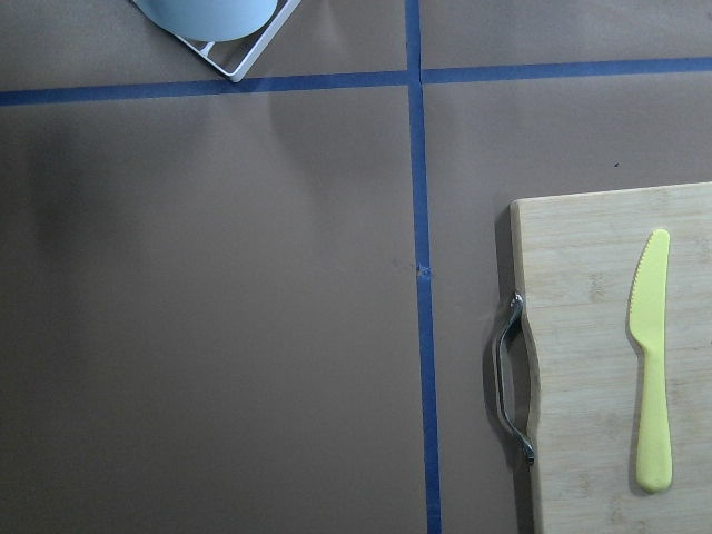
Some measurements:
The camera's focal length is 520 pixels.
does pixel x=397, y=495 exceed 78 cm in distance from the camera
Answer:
no
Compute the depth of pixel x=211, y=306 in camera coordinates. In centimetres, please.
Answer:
About 36.2 cm.
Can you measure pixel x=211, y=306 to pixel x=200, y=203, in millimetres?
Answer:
Looks like 73 mm.
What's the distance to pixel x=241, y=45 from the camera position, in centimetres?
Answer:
The depth is 35.7 cm.
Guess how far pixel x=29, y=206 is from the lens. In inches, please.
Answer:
That's 14.2 in.
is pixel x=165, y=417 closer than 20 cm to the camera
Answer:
no
